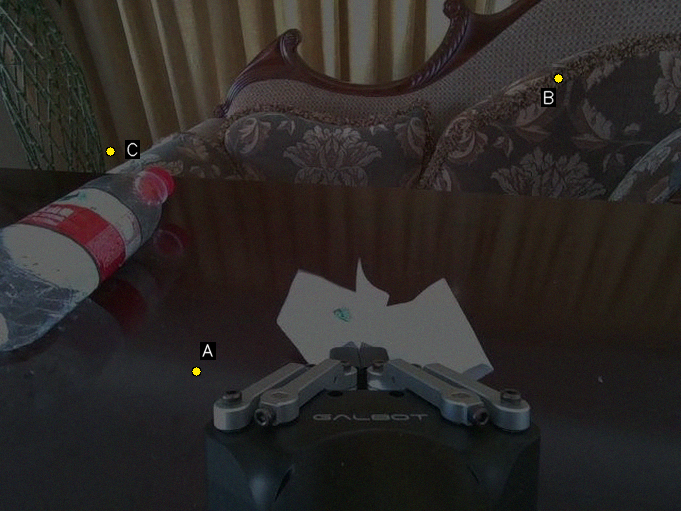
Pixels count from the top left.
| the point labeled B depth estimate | 1.14 metres |
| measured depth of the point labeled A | 0.23 metres |
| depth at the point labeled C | 2.53 metres |
